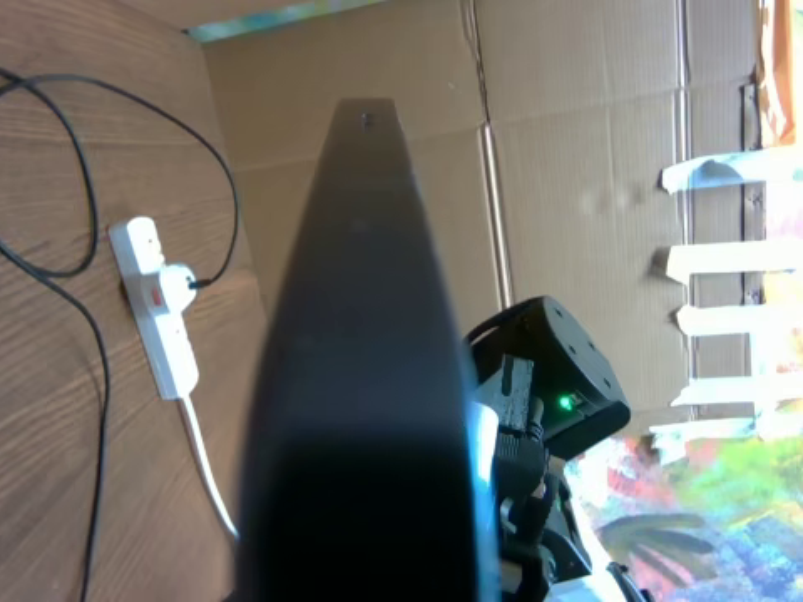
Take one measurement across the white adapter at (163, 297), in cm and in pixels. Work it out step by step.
Real span ≈ 20.6 cm
Edge pixels: (138, 218), (193, 388)
Span in the image = √((193 − 138)² + (388 − 218)²) = 179 px
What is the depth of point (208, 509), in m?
0.684
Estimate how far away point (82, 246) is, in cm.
52.3
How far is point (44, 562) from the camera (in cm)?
42.1
